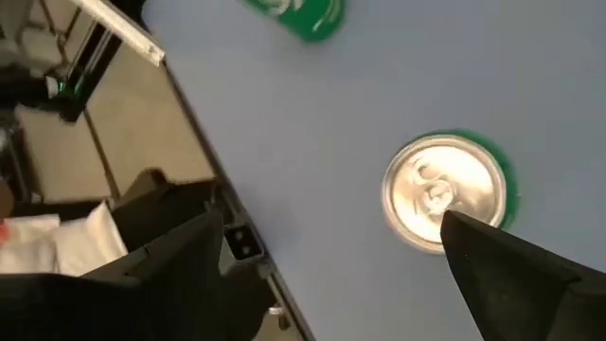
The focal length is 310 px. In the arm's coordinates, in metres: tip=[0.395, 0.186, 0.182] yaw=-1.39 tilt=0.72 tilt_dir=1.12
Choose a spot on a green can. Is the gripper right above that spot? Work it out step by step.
Green can: pixel (310, 17)
Going straight down, the gripper lands at: (381, 214)
Offset right in the image ≈ -0.095 m
Offset up in the image ≈ 0.161 m
Image right, in the arm's axes = (cos(yaw), sin(yaw)) = (cos(-1.39), sin(-1.39)) = (0.180, -0.984)
Image up, in the arm's axes = (-sin(yaw), cos(yaw)) = (0.984, 0.180)
Move = offset right × image right + offset up × image up = -0.095 × (0.180, -0.984) + 0.161 × (0.984, 0.180) = (0.141, 0.122) m
Target = tip + move = (0.395, 0.186) + (0.141, 0.122) = (0.536, 0.308) m
Distance to move = √(0.141² + 0.122²) = 0.186 m
Lined up (within 0.02 m)? 0.186 ≥ 0.02, so no
